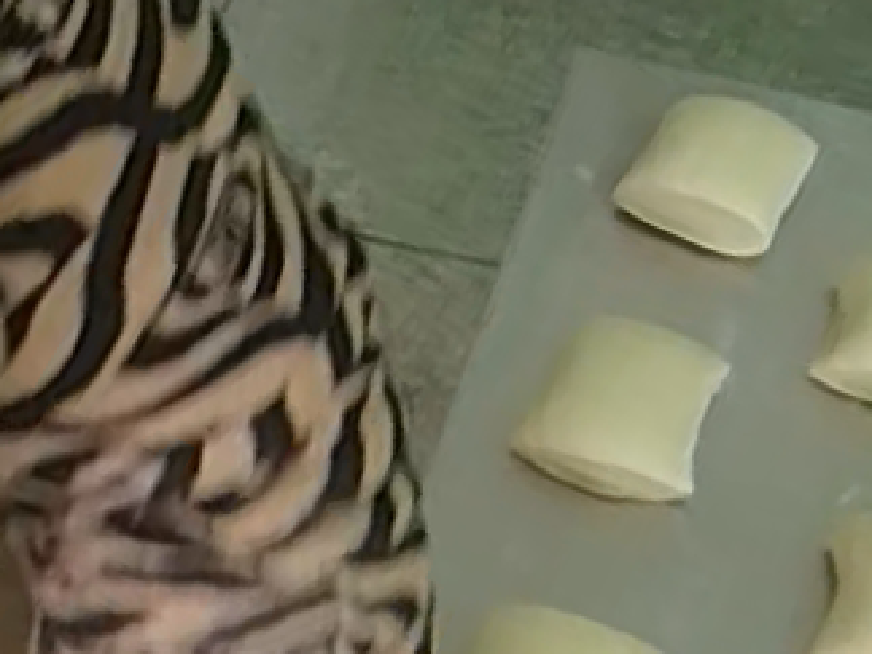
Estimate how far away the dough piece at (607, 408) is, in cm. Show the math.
Endpoints: (515, 429), (693, 484)
Real span ≈ 7.2 cm
Apparent span = sqrt((693 - 515)^2 + (484 - 429)^2) = 186 px
Focal length ≈ 1570 px
Depth = focal length * real span / apparent span = 1570 * 7.2 / 186 = 60.8 cm
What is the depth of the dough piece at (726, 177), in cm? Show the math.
Endpoints: (650, 137), (789, 210)
Real span ≈ 6.5 cm
Apparent span = sqrt((789 - 650)^2 + (210 - 137)^2) = 157 px
Depth = focal length * real span / apparent span = 1570 * 6.5 / 157 = 65.0 cm
